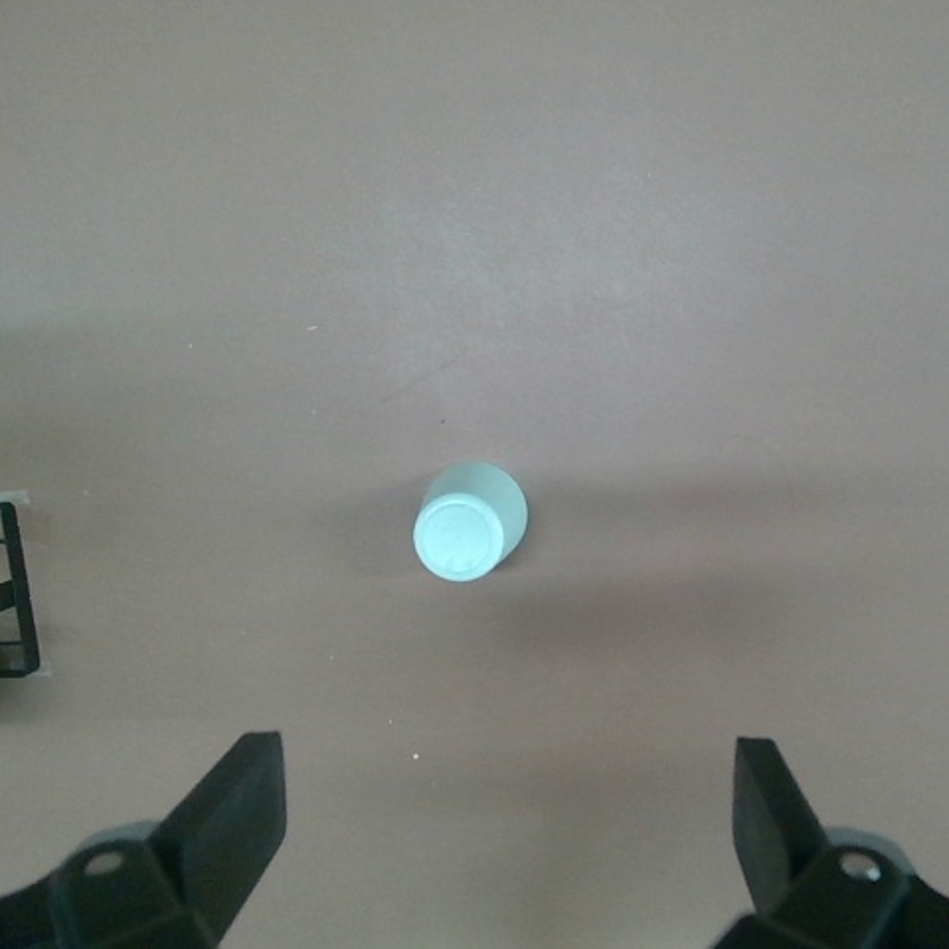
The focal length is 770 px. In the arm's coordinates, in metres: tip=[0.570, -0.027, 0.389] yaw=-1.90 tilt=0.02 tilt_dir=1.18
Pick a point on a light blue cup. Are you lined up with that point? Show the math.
Light blue cup: at (473, 518)
Spot straight below the gripper: (560, 498)
Gap right in the image ≈ -0.052 m
Gap up in the image ≈ 0.000 m
Image right, in the arm's axes = (cos(yaw), sin(yaw)) = (cos(-1.90), sin(-1.90)) = (-0.323, -0.946)
Image up, in the arm's axes = (-sin(yaw), cos(yaw)) = (0.946, -0.323)
Move = gap right × image right + gap up × image up = -0.052 × (-0.323, -0.946) + 0.000 × (0.946, -0.323) = (0.017, 0.049) m
Target = tip + move = (0.570, -0.027) + (0.017, 0.049) = (0.587, 0.022) m
Distance to move = √(0.017² + 0.049²) = 0.052 m
Lined up (within 0.02 m)? 0.052 ≥ 0.02, so no
